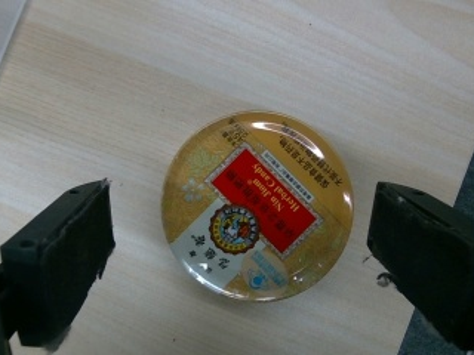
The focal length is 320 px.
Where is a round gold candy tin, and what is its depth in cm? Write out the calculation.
Position in the image: (258, 197)
Endpoints: (162, 207), (351, 207)
Size in the image = 351 − 162 = 189 px
Actual size ≈ 6.9 cm
Depth = focal length × actual size / size in the image = 320 × 6.9 / 189 = 11.7 cm
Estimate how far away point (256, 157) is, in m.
0.12
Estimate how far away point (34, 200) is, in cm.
14.2
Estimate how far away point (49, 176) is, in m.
0.14
